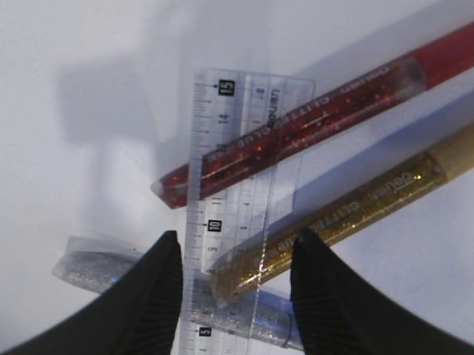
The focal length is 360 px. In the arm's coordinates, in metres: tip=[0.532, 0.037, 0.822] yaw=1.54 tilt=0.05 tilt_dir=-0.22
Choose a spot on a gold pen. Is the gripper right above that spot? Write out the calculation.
Gold pen: at (441, 163)
Where the gripper would land: (234, 214)
Offset right in the image ~ 0.070 m
Offset up in the image ~ 0.020 m
Image right, in the arm's axes = (cos(yaw), sin(yaw)) = (cos(1.54), sin(1.54)) = (0.031, 1.000)
Image up, in the arm's axes = (-sin(yaw), cos(yaw)) = (-1.000, 0.031)
Move = offset right * image right + offset up * image up = 0.070 * (0.031, 1.000) + 0.020 * (-1.000, 0.031) = (-0.018, 0.071) m
Goal = tip + move = (0.532, 0.037) + (-0.018, 0.071) = (0.514, 0.108) m
Distance to move = sqrt((-0.018)**2 + 0.071**2) = 0.073 m
Lined up (within 0.02 m)? 0.073 >= 0.02, so no
